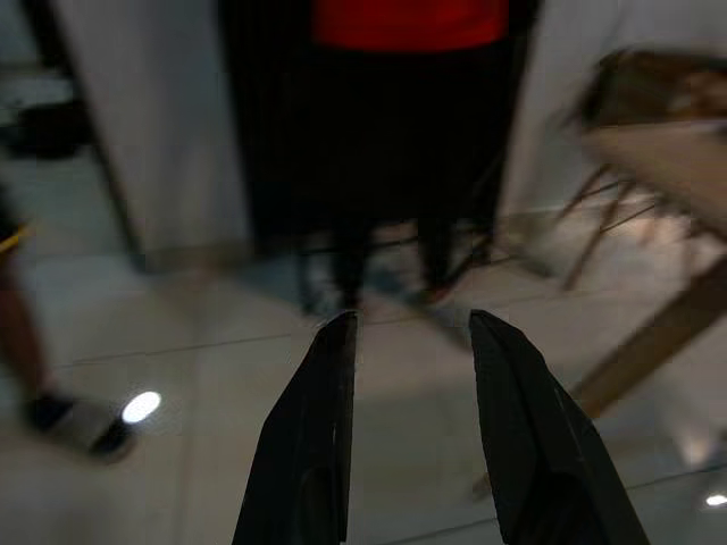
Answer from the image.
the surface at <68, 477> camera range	0.898 metres
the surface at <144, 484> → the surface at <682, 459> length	1.073 metres
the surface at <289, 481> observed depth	0.061 metres
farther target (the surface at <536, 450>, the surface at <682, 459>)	the surface at <682, 459>
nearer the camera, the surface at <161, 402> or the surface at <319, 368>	the surface at <319, 368>
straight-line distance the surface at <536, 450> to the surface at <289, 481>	0.036 metres
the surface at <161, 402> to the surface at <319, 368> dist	1.090 metres
